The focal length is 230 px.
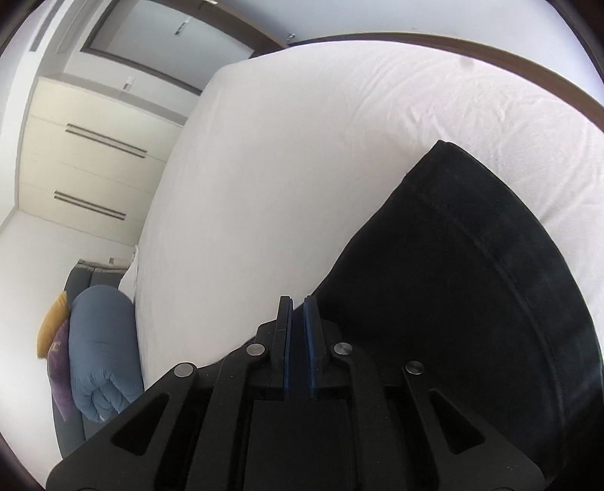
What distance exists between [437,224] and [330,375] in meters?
0.113

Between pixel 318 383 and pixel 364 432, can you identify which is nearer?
pixel 364 432

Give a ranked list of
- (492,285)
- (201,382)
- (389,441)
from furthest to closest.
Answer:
(492,285) > (201,382) > (389,441)

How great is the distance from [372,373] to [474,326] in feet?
0.295

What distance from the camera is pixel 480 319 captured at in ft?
0.332

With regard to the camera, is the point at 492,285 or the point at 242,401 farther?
the point at 492,285

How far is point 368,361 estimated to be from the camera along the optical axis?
0.066 m

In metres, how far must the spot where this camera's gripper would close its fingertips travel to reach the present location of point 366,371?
0.070

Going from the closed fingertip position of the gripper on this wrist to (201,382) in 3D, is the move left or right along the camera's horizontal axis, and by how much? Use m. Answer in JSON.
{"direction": "left", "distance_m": 0.032}

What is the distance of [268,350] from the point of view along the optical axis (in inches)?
2.92

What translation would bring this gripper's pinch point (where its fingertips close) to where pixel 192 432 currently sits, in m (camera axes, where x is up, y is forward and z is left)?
(-0.014, -0.084, 0.032)

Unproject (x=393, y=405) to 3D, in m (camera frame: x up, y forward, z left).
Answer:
(-0.049, 0.058, -0.029)

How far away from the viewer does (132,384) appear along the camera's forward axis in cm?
67.8

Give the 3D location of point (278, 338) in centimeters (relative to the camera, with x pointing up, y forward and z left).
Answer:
(-3.3, 8.2, 0.9)

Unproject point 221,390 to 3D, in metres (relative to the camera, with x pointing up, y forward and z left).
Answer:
(-0.038, 0.053, 0.022)

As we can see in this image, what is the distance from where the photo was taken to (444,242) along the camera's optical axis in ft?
0.402

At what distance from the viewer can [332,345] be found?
7.7 cm

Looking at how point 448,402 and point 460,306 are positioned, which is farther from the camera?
point 460,306

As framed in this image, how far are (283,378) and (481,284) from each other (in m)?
0.121

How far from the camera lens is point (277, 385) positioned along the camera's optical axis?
0.061 m

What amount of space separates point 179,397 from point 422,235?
14.5 centimetres

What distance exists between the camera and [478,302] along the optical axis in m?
0.105

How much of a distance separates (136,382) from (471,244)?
117.4 centimetres

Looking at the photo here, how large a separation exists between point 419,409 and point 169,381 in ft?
0.235

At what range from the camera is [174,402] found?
46 mm

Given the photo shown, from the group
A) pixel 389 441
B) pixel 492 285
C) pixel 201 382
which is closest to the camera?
pixel 389 441
